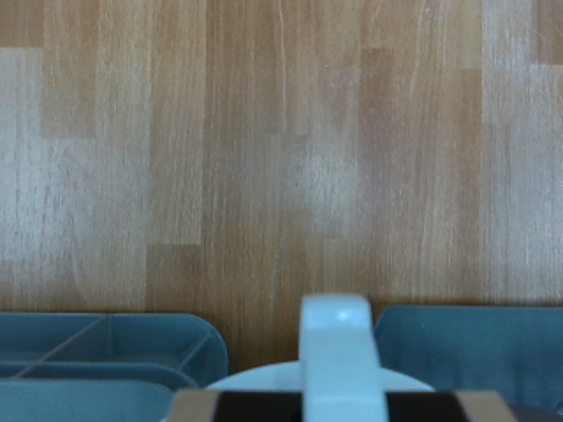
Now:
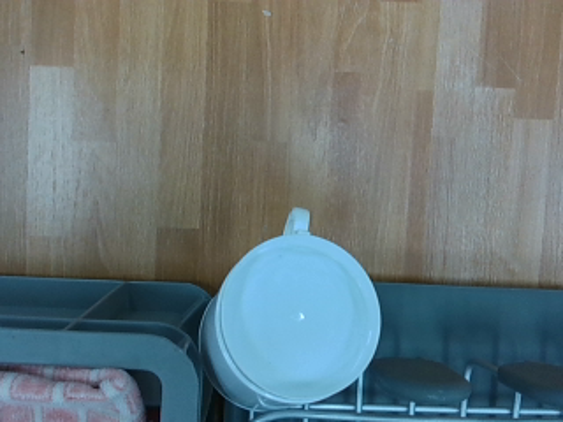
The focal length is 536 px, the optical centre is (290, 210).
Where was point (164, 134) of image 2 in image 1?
[155, 128]
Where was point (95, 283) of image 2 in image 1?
[68, 317]
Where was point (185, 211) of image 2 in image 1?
[183, 223]
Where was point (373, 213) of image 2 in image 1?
[416, 219]
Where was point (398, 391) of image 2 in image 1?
out of view
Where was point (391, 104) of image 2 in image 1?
[432, 86]
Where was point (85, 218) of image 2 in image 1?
[56, 235]
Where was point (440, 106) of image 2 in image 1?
[491, 87]
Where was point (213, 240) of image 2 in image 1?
[218, 258]
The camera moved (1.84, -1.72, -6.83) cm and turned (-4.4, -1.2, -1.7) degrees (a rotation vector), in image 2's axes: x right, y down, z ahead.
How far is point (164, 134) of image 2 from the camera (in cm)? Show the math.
In image 1: (155, 128)
Lens distortion: small
With the camera's turn undone = (155, 128) rotated by (4.4, 1.2, 1.7) degrees = (168, 82)
Disparity in y = 82 - 134 = -52 px
Pixels from centre = 82 - 210 = -128 px
Depth = (focal length * move down - pixels from centre * move ahead) / disparity = (536 * (-1.72) - (-128) * (-6.83)) / (-52) = (-921.92 - 874.24) / (-52) = -1796.16 / (-52) = 34.5 cm
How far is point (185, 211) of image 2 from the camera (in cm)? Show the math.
In image 1: (183, 223)
Lens distortion: small
With the camera's turn undone = (183, 223) rotated by (4.4, 1.2, 1.7) degrees = (195, 179)
Disparity in y = 179 - 211 = -32 px
Pixels from centre = 179 - 210 = -31 px
Depth = (focal length * move down - pixels from centre * move ahead) / disparity = (536 * (-1.72) - (-31) * (-6.83)) / (-32) = (-921.92 - 211.73) / (-32) = -1133.65 / (-32) = 35.4 cm
